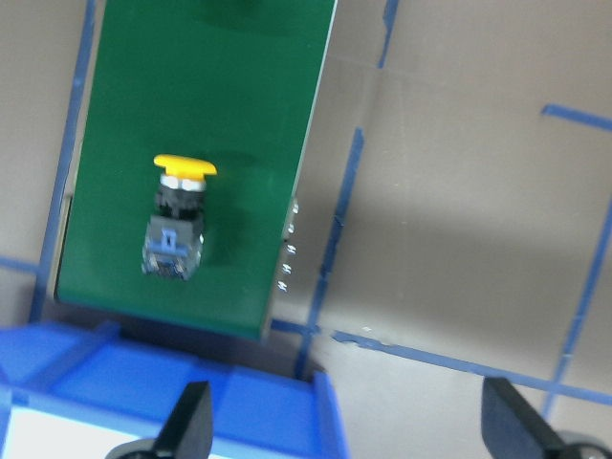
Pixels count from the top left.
What advance is still needed to bring the fingertips level with the blue bin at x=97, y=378?
A. 15.6 centimeters
B. 32.9 centimeters
-> A. 15.6 centimeters
What lateral offset do the fingertips have to make up to be aligned with the blue bin?
A. right by 16.7 centimeters
B. left by 16.7 centimeters
-> B. left by 16.7 centimeters
